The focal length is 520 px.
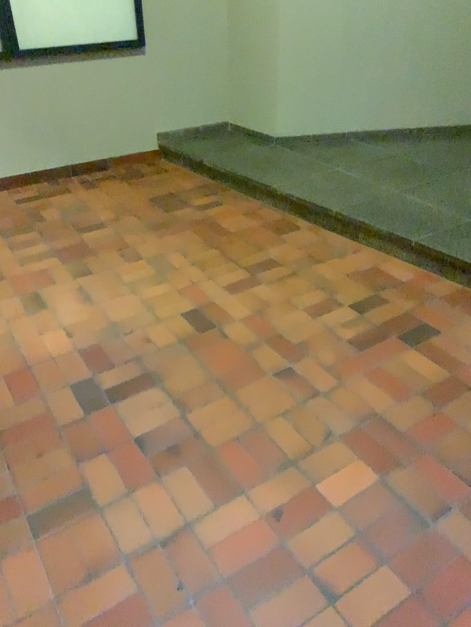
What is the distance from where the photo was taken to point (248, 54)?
13.8ft

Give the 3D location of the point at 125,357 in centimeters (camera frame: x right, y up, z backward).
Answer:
(-47, -22, -223)

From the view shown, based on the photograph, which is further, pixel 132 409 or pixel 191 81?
pixel 191 81

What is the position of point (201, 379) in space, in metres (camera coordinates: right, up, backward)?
(-0.14, -0.30, -2.11)

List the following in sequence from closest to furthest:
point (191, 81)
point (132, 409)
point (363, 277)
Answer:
point (132, 409) < point (363, 277) < point (191, 81)

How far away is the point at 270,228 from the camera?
333 cm

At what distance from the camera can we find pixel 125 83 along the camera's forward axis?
4.02m

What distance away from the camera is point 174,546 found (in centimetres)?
150

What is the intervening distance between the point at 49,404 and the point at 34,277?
106 cm

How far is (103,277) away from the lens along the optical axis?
2812 millimetres

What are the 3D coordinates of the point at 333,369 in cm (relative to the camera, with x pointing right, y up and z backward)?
(41, -26, -215)

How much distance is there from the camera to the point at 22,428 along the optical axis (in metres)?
1.90

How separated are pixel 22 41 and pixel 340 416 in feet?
10.7

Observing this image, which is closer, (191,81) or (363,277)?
(363,277)

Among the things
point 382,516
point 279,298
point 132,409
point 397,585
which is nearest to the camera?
point 397,585

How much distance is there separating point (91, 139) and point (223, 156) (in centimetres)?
105

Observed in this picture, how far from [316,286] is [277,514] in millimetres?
1368

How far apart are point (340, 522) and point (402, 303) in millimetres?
1282

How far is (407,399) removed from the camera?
2.00 m

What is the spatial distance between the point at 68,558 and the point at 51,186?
309cm

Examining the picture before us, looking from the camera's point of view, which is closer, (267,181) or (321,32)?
(267,181)

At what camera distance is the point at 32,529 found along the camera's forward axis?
61.4 inches

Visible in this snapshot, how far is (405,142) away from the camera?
169 inches
